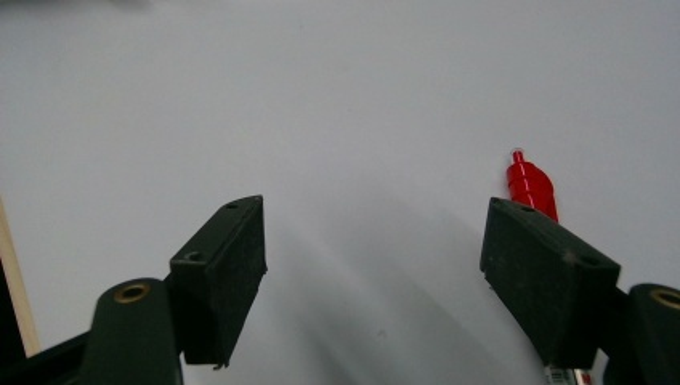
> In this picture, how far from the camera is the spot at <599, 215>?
roughly 13.3 centimetres
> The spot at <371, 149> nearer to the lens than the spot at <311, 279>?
nope
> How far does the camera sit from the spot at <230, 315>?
roughly 7.4 centimetres
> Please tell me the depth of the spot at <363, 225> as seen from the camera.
roughly 14.1 centimetres
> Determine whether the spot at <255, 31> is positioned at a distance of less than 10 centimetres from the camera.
nope
